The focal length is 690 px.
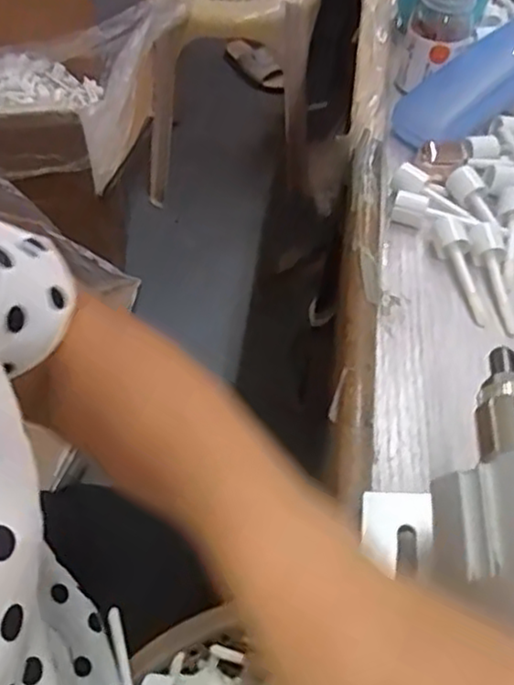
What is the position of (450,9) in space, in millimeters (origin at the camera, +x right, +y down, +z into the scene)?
(138, -237, 501)

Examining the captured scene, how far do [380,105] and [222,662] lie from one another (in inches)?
16.66

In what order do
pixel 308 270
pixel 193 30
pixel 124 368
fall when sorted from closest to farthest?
1. pixel 124 368
2. pixel 193 30
3. pixel 308 270

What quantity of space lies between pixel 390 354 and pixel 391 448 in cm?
6.2

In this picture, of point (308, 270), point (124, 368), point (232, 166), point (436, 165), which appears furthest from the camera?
point (232, 166)

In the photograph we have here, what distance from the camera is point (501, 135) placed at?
1.632 feet

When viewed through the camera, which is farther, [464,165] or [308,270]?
[308,270]

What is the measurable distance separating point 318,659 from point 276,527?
0.043 metres

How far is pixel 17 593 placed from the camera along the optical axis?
0.218 m

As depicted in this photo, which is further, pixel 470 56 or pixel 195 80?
pixel 195 80

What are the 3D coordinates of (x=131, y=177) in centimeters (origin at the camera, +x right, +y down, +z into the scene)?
(-28.0, -36.5, 153.0)

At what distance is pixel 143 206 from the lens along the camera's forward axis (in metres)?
1.540

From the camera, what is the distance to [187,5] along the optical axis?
1.225m

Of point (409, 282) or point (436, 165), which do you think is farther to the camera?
point (436, 165)

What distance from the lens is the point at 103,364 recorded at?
0.291 meters

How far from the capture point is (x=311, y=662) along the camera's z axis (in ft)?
0.593

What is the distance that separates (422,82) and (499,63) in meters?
0.057

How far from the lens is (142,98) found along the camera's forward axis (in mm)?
1060

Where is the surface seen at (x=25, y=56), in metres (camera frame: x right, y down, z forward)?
(-0.407, -0.501, 1.210)

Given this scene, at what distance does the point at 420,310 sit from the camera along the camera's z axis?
41.8cm

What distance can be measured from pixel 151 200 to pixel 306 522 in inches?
54.59

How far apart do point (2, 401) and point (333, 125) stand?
180.4 centimetres

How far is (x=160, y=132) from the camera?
1451 mm
